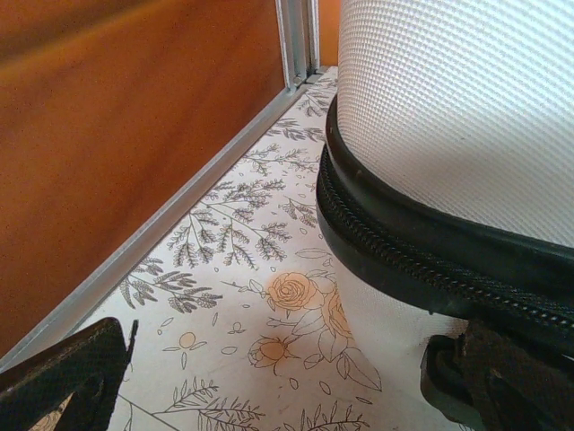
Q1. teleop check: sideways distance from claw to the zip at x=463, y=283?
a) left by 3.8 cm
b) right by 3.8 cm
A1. b) right by 3.8 cm

